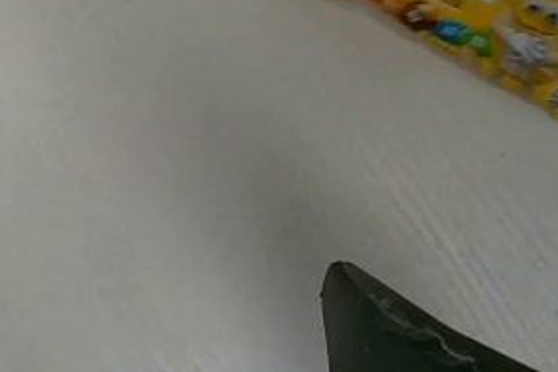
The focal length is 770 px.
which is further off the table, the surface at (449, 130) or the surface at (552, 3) The surface at (552, 3).
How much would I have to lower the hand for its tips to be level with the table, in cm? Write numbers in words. Fifteen centimetres.
